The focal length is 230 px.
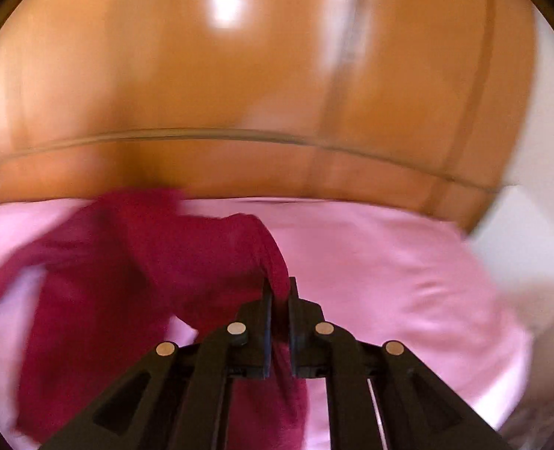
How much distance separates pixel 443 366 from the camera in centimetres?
22.1

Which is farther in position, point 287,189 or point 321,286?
point 287,189

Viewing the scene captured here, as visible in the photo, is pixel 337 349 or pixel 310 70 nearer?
pixel 337 349

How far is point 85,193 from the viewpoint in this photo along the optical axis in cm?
39.9

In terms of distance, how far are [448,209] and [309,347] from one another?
757 mm

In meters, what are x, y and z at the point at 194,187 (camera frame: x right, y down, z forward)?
(-0.171, -0.079, 0.448)

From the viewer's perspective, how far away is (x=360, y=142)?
1.383 ft

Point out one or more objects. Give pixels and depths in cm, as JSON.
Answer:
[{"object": "wooden headboard", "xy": [239, 92], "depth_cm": 33.7}]

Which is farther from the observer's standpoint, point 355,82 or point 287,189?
point 287,189

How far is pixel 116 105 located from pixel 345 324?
0.53m

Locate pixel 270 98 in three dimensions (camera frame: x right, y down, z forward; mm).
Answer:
(-11, -220, 352)

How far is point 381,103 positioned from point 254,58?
254mm

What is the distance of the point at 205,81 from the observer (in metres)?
0.31

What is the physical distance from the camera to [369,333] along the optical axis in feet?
0.87

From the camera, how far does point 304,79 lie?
0.33 meters

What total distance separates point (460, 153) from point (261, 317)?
26.13 inches

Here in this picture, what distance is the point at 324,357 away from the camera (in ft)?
0.21

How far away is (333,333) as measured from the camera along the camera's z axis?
0.232ft
